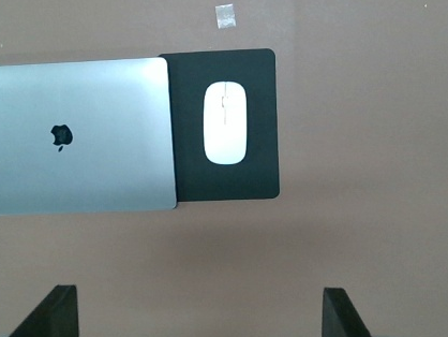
- Filling the blank in 'the mouse is to the ___ of the laptop', which word makes it true, left or right?
(a) right
(b) left
- a
- Say someone nudges the laptop straight away from the middle of the picture. Would it slide right or left?
(a) right
(b) left
- b
- Claim one: the laptop is bigger than the mouse. Claim two: the mouse is bigger than the laptop. Which claim is true, claim one or claim two?
(a) claim two
(b) claim one
- b
- A tally swapped the sizes of the two items. Which item, the laptop or the mouse, did it record as the large one?
(a) the laptop
(b) the mouse
- b
